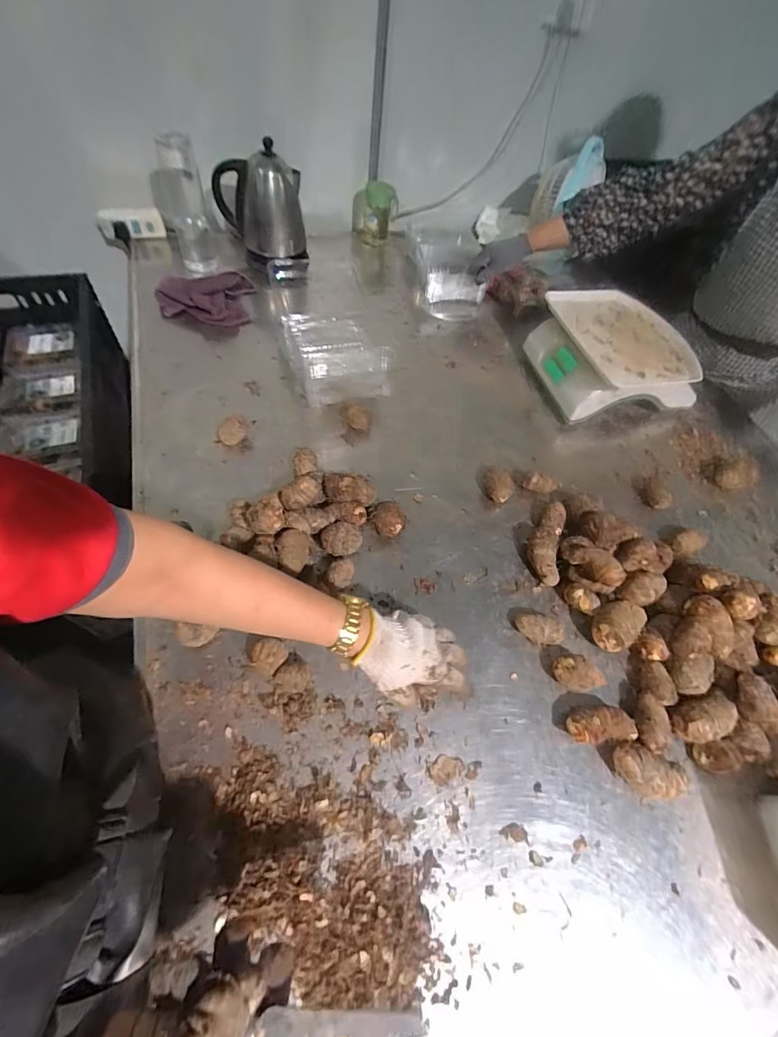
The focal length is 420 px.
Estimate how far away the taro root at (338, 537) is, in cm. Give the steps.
Opposite edges: (319, 539), (362, 539)
True span ~ 6.4 cm
Span in the image = 362 - 319 = 43 px
Depth = focal length * true span / span in the image = 420 * 6.4 / 43 = 62.5 cm
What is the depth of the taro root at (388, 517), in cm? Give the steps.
Opposite edges: (390, 500), (390, 539)
True span ~ 6.0 cm
Span in the image = 539 - 500 = 39 px
Depth = focal length * true span / span in the image = 420 * 6.0 / 39 = 64.6 cm
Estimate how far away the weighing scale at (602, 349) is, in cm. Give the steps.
Opposite edges: (525, 358), (697, 358)
True span ~ 35.8 cm
Span in the image = 697 - 525 = 172 px
Depth = focal length * true span / span in the image = 420 * 35.8 / 172 = 87.4 cm
